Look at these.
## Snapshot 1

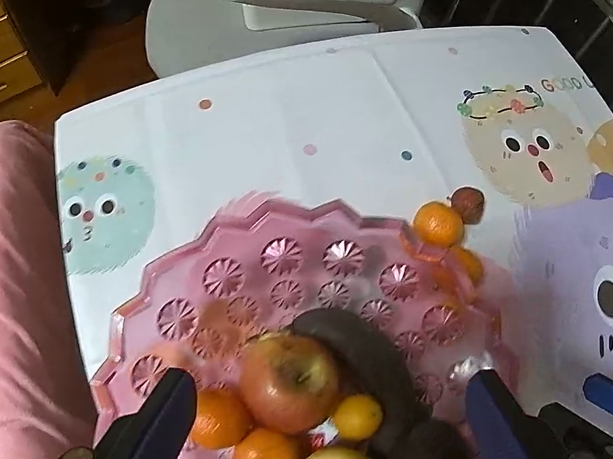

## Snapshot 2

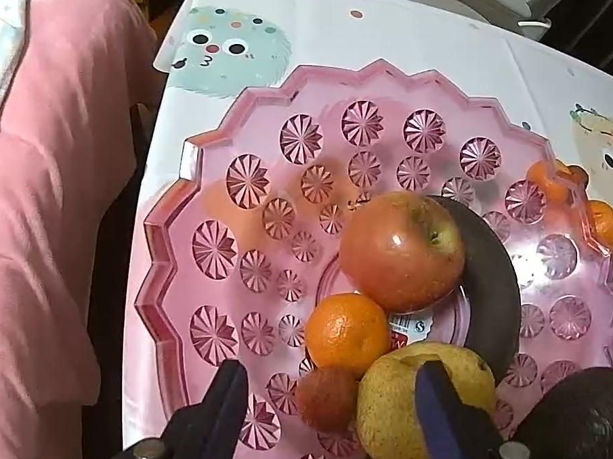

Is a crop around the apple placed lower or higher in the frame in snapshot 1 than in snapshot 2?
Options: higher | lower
lower
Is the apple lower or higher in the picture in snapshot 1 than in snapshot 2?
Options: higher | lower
lower
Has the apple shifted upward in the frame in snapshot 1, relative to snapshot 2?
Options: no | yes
no
